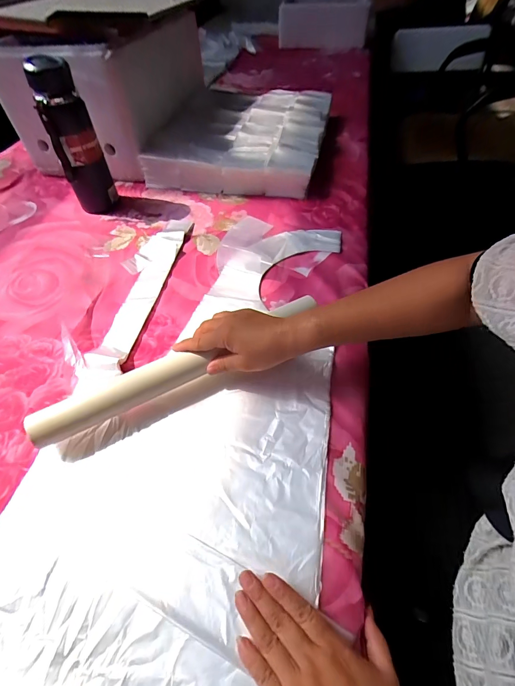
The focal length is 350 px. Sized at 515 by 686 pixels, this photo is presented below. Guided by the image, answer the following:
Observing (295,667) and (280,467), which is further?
(280,467)

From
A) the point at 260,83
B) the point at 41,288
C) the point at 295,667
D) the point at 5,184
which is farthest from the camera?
the point at 260,83

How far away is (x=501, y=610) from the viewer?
0.297 m

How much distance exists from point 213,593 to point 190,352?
9.15 inches

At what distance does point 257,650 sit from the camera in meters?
0.272

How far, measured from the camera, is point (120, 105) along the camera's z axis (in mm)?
651

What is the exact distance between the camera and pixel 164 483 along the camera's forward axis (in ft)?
1.202

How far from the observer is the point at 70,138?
22.72 inches

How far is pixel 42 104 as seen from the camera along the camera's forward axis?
1.784 ft

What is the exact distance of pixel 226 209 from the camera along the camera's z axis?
67.9cm

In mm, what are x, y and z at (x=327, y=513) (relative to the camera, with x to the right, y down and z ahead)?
(68, 166, 343)

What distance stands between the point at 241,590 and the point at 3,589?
0.684 ft

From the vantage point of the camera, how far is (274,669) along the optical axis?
261 millimetres

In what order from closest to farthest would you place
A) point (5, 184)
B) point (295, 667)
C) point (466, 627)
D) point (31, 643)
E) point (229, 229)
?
point (295, 667)
point (31, 643)
point (466, 627)
point (229, 229)
point (5, 184)

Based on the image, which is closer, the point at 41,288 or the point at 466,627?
the point at 466,627

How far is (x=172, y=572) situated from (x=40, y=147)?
0.809 m

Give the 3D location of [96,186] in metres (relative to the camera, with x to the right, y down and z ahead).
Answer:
(-0.295, -0.287, 0.647)

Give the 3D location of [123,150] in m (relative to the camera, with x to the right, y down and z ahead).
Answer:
(-0.266, -0.383, 0.701)

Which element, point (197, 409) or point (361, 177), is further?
point (361, 177)

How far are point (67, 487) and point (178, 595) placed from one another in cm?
15.9

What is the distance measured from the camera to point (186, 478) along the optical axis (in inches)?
14.47

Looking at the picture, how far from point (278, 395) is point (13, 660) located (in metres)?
0.323

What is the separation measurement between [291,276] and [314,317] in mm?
210
